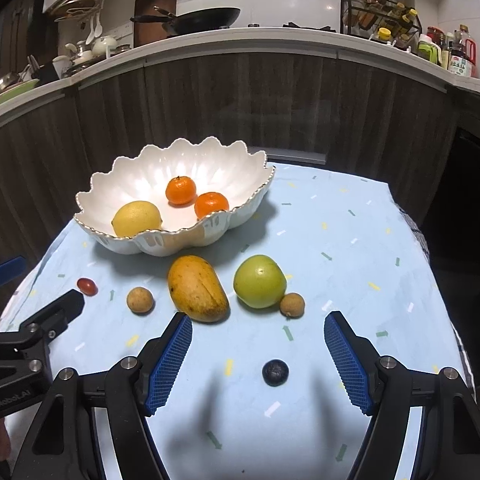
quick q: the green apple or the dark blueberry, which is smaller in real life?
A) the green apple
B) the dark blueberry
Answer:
B) the dark blueberry
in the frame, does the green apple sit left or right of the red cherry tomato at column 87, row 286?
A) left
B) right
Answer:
B) right
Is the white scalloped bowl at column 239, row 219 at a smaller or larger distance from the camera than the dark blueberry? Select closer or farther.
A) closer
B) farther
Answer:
B) farther
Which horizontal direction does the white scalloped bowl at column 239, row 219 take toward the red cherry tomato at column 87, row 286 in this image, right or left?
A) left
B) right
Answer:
A) left
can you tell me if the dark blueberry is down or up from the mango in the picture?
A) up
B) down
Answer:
B) down
